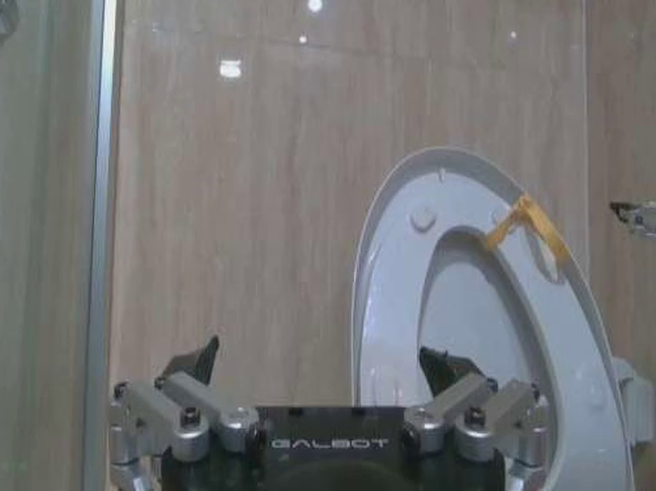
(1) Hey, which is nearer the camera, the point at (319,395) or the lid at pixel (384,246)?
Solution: the lid at pixel (384,246)
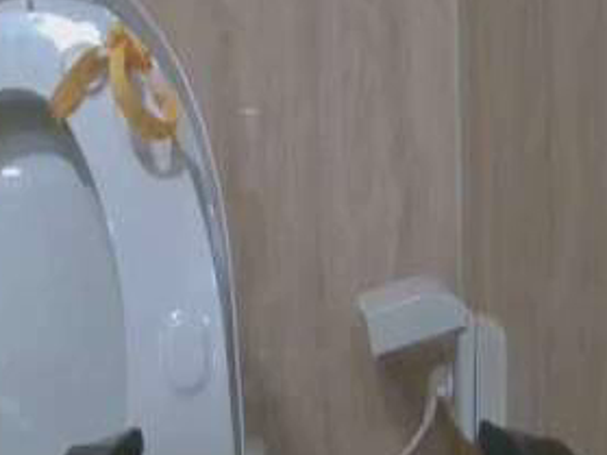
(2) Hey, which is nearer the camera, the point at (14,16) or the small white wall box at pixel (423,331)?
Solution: the point at (14,16)
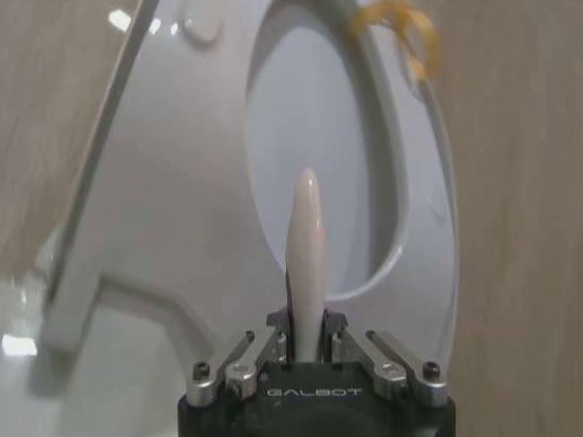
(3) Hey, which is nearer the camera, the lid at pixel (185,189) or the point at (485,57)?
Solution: the lid at pixel (185,189)
